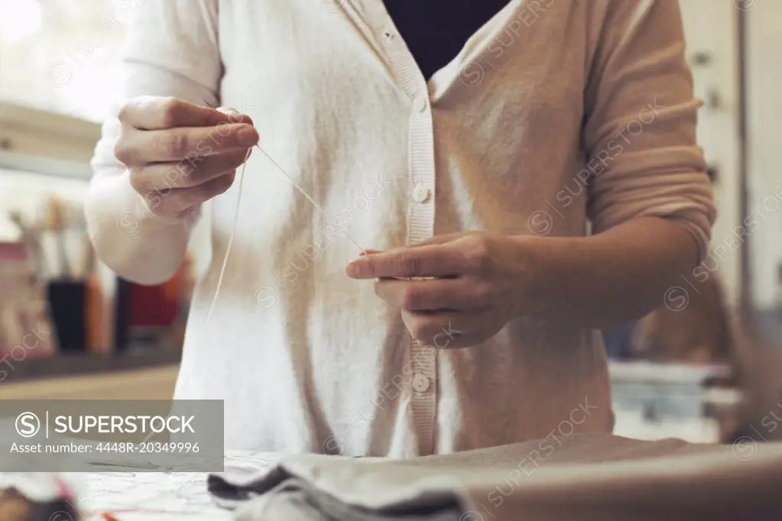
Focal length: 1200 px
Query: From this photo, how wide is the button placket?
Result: 0.7 in.
